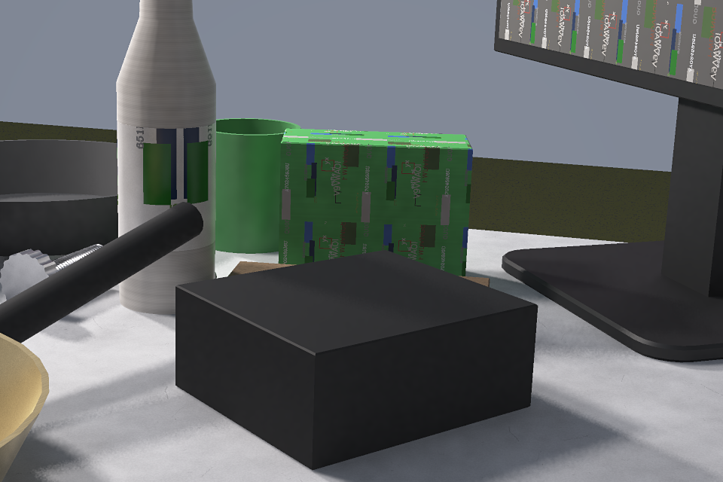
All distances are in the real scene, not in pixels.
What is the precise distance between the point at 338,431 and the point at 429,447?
5.0 centimetres

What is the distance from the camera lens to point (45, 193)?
41.28 inches

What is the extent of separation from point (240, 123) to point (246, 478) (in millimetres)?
453

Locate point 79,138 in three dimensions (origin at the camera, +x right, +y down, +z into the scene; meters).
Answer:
(-1.215, -0.439, 5.343)

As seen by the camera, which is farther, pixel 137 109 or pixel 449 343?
pixel 137 109

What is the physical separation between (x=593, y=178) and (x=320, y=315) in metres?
4.420

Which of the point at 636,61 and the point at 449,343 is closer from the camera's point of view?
the point at 449,343

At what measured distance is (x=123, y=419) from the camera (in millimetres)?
601

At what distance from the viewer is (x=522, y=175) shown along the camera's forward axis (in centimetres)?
490.9

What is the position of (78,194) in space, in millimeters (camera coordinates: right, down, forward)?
(-239, -39, 1050)

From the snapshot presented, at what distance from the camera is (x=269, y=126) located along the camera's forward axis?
950 millimetres

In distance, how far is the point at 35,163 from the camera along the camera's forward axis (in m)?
1.057

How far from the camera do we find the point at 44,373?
53.4cm

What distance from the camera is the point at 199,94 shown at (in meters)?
0.736

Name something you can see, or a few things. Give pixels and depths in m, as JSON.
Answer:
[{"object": "mug", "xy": [248, 184], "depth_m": 0.890}]

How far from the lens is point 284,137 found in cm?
82.1

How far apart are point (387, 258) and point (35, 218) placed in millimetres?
287

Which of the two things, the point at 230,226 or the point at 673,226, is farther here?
the point at 230,226
